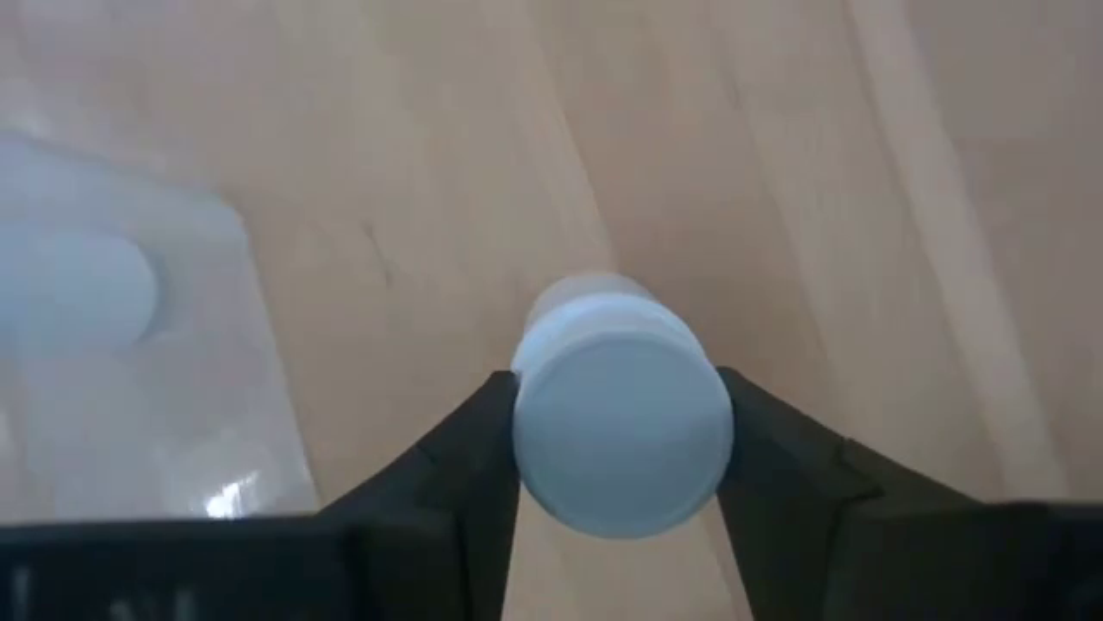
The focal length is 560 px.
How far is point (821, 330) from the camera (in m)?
0.153
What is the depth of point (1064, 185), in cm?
13.8
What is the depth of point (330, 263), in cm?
18.8
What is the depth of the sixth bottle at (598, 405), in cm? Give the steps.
True size ≈ 3.4 cm
Edges: (514, 409), (729, 400)
Apparent size = sqrt((729 - 514)^2 + (409 - 400)^2) = 215 px
Distance = focal length * true size / apparent size = 560 * 3.4 / 215 = 8.9 cm
